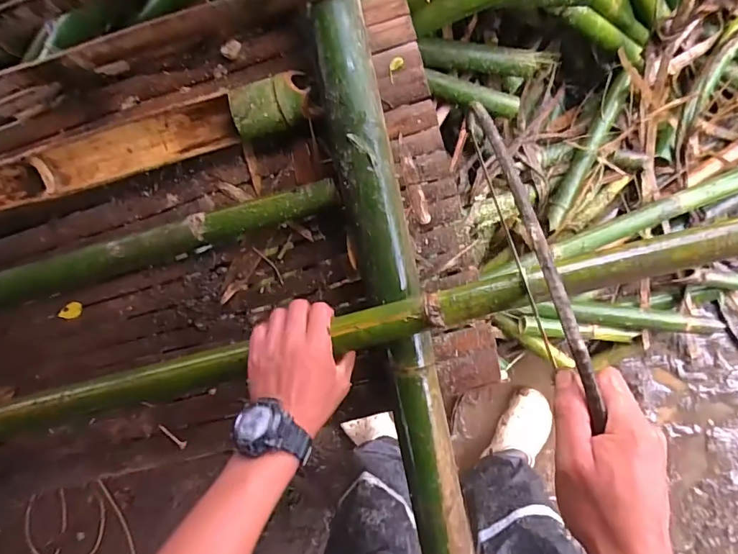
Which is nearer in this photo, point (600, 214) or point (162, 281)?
point (162, 281)

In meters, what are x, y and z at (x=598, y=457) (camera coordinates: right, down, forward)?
(0.149, 0.117, 0.294)

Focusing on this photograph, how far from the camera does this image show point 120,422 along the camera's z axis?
0.584 m

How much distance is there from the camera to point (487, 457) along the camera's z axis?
42.36 inches

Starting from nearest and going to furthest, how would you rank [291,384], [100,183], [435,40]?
[291,384] < [100,183] < [435,40]

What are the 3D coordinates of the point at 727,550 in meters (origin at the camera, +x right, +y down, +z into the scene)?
(0.848, 0.647, 1.069)

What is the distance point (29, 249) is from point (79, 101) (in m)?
0.200

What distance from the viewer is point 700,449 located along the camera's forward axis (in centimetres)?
108.4

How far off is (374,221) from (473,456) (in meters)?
0.846

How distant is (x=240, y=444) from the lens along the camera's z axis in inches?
15.32

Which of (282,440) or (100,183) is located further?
(100,183)

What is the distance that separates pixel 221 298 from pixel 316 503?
805 millimetres

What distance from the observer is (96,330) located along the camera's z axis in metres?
0.610

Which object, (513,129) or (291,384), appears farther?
(513,129)

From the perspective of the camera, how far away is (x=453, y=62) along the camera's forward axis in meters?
0.794

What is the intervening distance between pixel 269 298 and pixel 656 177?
870 millimetres

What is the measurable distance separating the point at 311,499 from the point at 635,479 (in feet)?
3.359

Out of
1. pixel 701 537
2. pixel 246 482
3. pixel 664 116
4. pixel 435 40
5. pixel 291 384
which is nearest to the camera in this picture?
pixel 246 482

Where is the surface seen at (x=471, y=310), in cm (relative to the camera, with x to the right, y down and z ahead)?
(10.0, 3.3, 44.5)

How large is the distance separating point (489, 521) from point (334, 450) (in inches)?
16.82

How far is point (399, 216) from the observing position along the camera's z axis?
1.620ft

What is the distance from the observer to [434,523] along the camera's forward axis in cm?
51.9

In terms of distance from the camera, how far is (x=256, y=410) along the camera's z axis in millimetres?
414
